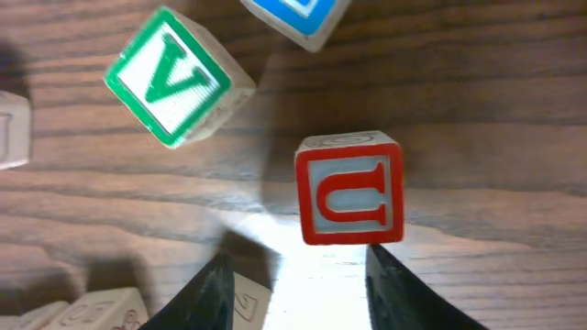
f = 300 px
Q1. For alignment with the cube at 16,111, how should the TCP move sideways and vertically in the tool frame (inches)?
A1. 4.4 inches to the left and 1.6 inches up

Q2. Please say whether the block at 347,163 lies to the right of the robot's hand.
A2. yes

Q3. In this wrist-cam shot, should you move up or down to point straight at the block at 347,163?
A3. up

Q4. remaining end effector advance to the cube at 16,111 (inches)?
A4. 1.8 inches

